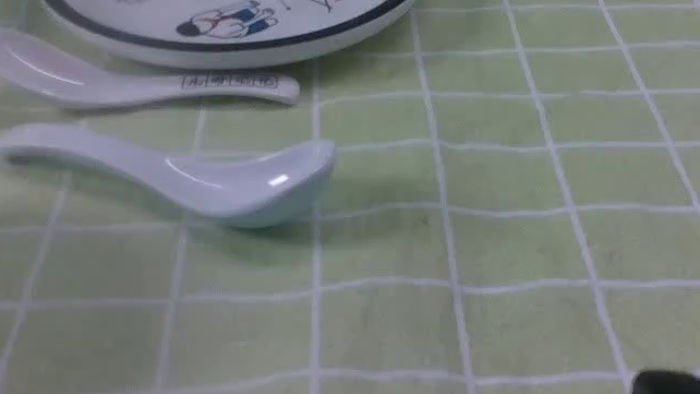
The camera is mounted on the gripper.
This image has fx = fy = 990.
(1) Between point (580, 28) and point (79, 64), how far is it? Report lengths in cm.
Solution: 23.7 cm
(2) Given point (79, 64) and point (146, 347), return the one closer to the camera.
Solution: Point (146, 347)
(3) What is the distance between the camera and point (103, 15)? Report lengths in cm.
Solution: 48.2 cm
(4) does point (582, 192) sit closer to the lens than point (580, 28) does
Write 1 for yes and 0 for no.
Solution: 1
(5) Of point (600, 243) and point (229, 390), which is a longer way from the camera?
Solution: Point (600, 243)
